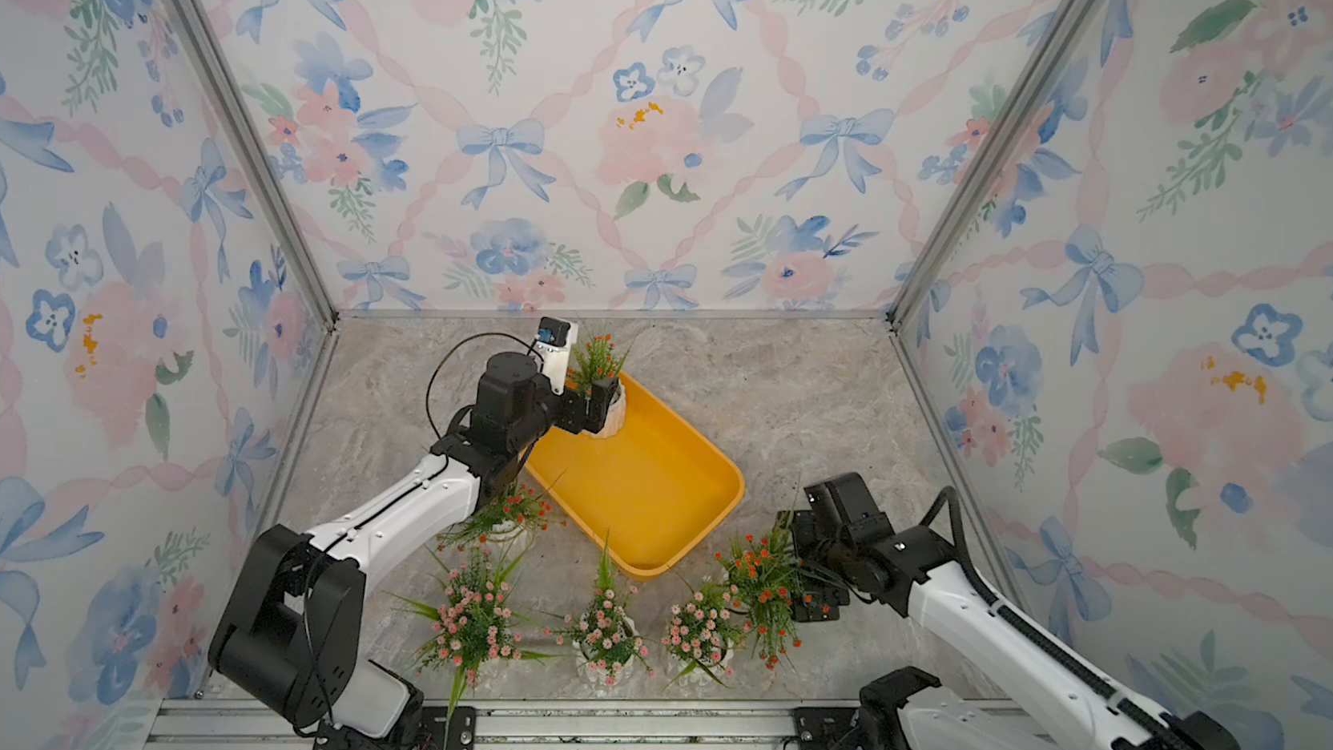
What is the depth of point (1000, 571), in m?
0.94
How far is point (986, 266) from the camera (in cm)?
101.7
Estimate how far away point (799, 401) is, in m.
1.09
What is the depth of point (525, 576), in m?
0.90
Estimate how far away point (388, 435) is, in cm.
105.4
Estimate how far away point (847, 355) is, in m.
1.17
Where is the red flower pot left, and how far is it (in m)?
(504, 529), 0.875 m
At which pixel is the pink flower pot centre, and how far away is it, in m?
(606, 643), 0.687 m
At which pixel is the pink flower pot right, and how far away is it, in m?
(701, 636), 0.700 m
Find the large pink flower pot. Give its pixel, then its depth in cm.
(475, 624), 69.3 cm
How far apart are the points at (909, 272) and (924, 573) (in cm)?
80.4
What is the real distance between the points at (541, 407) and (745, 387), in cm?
53.1
